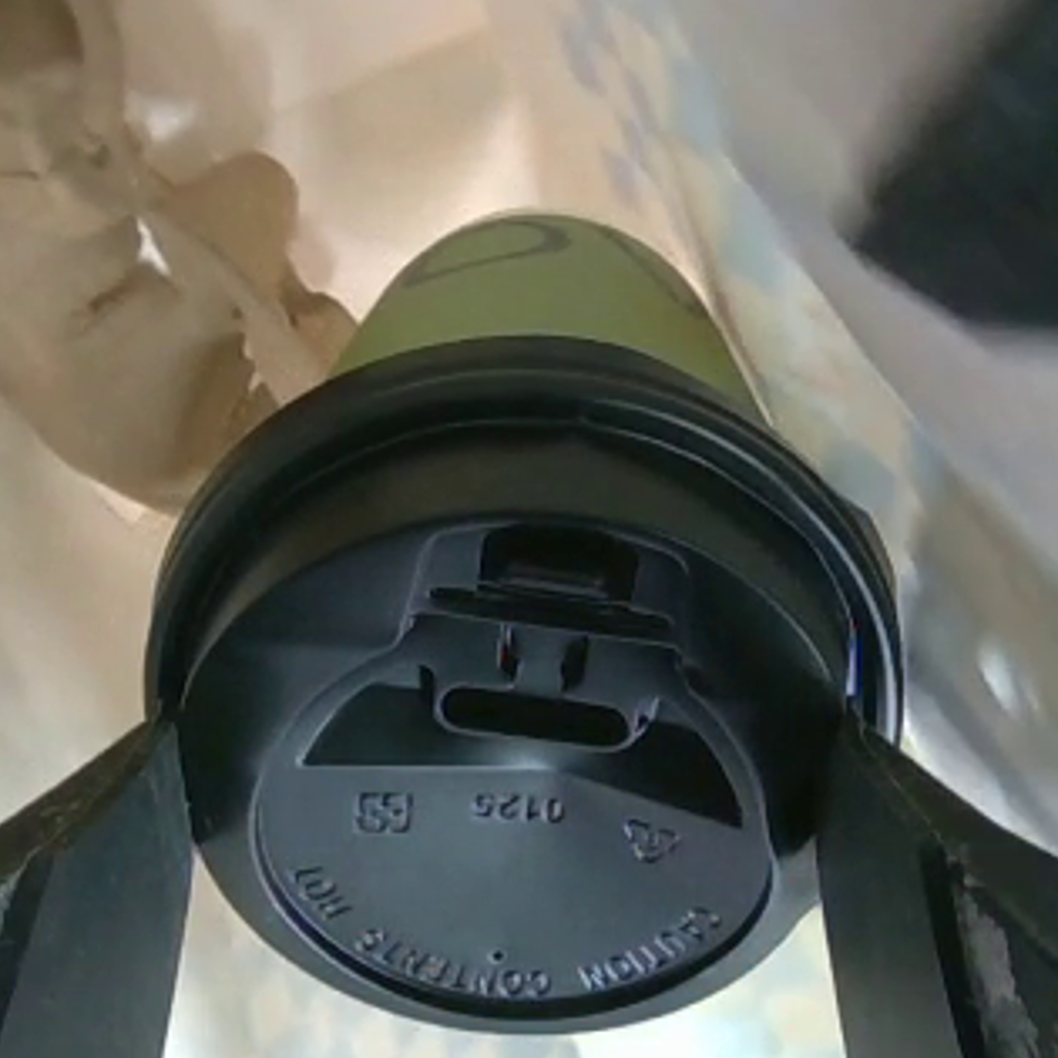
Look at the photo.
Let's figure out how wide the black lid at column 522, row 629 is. Roughly 7.2 cm.
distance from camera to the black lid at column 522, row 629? About 12.7 cm.
